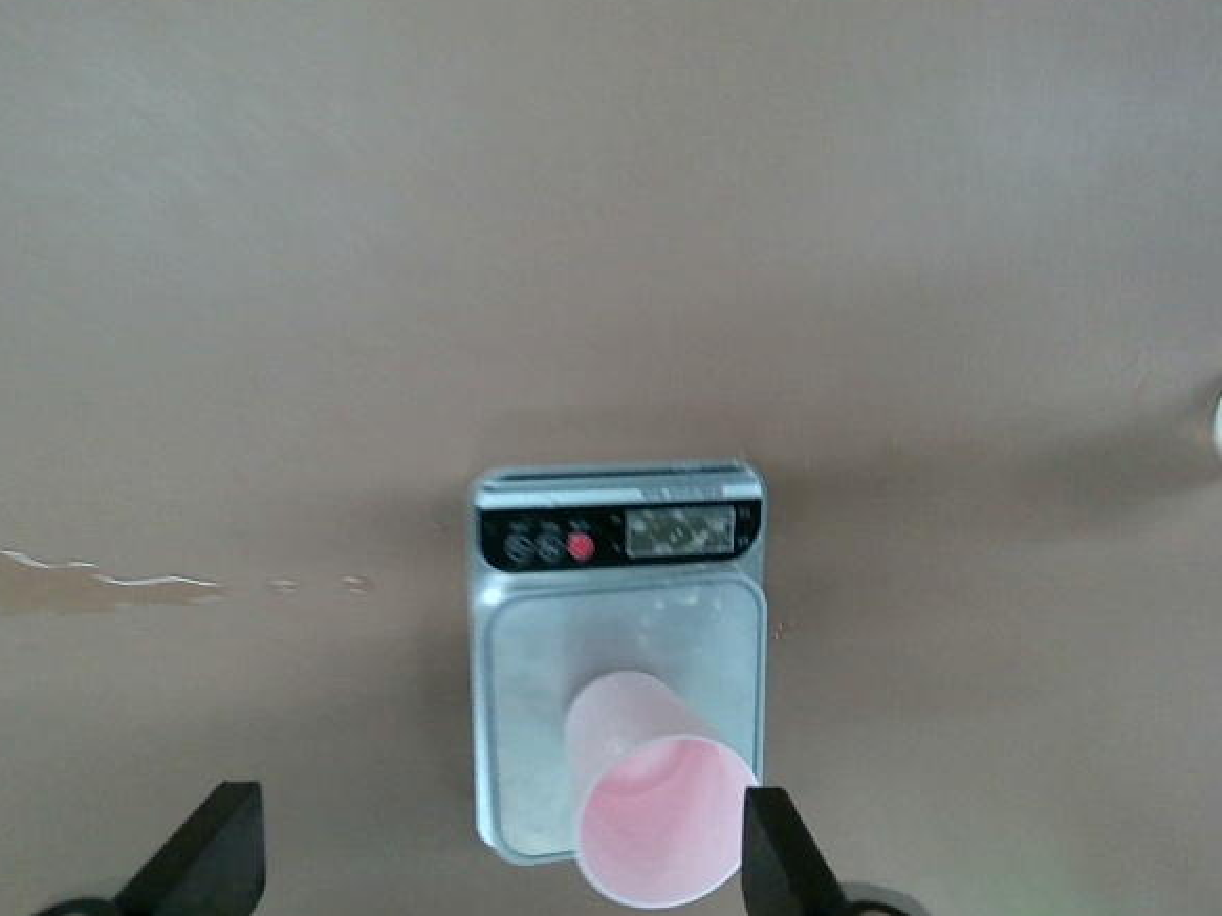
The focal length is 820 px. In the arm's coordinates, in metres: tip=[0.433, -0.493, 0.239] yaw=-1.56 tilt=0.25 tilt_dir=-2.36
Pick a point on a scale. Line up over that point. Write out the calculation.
Scale: pixel (627, 566)
Spot straight below the gripper: (447, 497)
Offset right in the picture ≈ 0.084 m
Offset up in the picture ≈ -0.035 m
Picture right, in the arm's axes = (cos(yaw), sin(yaw)) = (cos(-1.56), sin(-1.56)) = (0.011, -1.000)
Picture up, in the arm's axes = (-sin(yaw), cos(yaw)) = (1.000, 0.011)
Move = offset right · picture right + offset up · picture up = 0.084 · (0.011, -1.000) + (-0.035) · (1.000, 0.011) = (-0.034, -0.084) m
New position = tip + move = (0.433, -0.493) + (-0.034, -0.084) = (0.399, -0.577) m
Distance to move = √((-0.034)² + (-0.084)²) = 0.091 m
Lined up before moving (within 0.02 m)? 0.091 ≥ 0.02, so no
